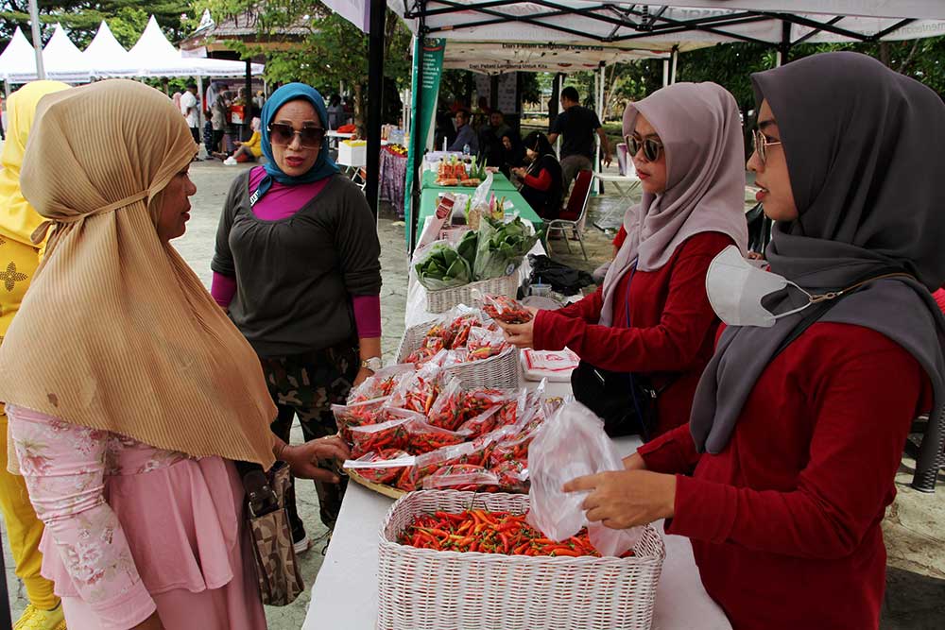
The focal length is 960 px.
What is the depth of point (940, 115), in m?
1.372
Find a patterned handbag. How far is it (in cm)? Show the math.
Position in the image: (273, 536)
Opposite edges: (262, 471), (281, 605)
Size in the image = sqrt((281 - 262)**2 + (605 - 471)**2) = 135 px
True size ~ 25.2 cm
Distance = focal length * true size / size in the image = 960 * 25.2 / 135 = 179.2 cm
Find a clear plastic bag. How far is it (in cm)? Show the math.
Position in the image: (569, 463)
Opposite edges: (561, 408), (601, 553)
Size in the image = sqrt((601 - 561)**2 + (553 - 408)**2) = 150 px
True size ~ 24.6 cm
Distance = focal length * true size / size in the image = 960 * 24.6 / 150 = 157.4 cm
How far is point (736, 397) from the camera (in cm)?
144.9
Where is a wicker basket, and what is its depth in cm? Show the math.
Position in the image: (472, 370)
Opposite edges: (401, 340), (518, 380)
Size in the image = sqrt((518 - 401)**2 + (380 - 340)**2) = 124 px
True size ~ 30.0 cm
Distance = focal length * true size / size in the image = 960 * 30.0 / 124 = 232.3 cm
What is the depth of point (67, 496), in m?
1.494
